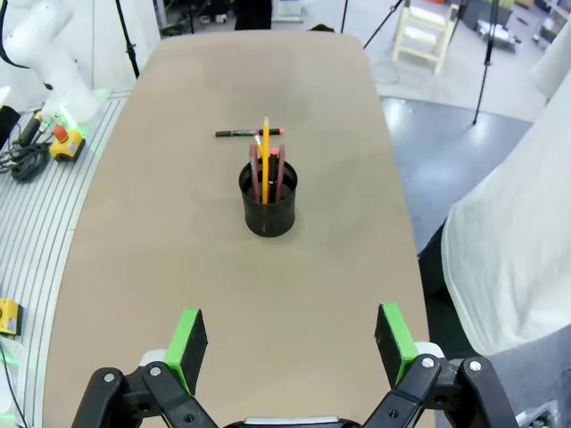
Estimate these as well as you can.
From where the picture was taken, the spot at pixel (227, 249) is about 50.3 centimetres away.
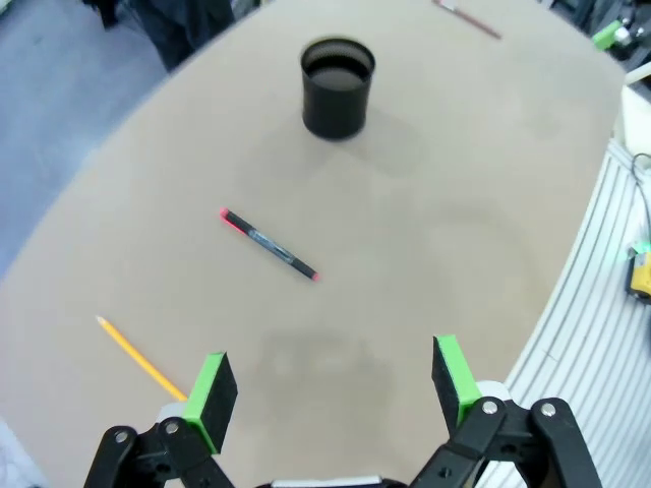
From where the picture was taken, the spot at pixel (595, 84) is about 51.1 centimetres away.
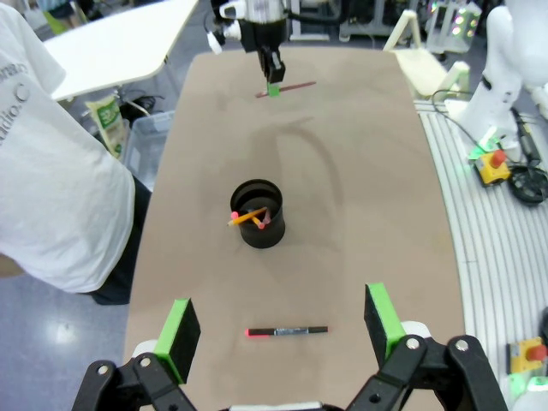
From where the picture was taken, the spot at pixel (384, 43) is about 225.1 centimetres away.
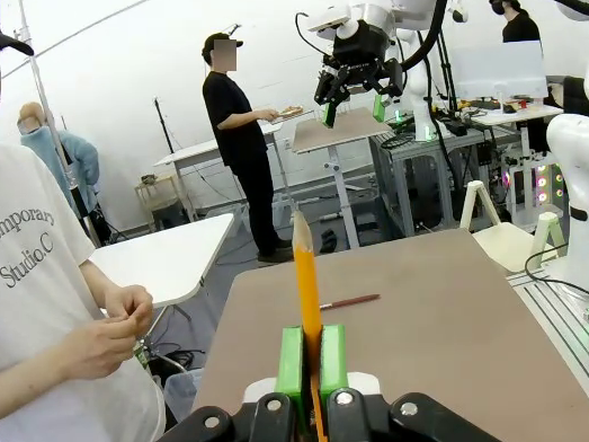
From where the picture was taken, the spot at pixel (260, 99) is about 424.5 centimetres away.
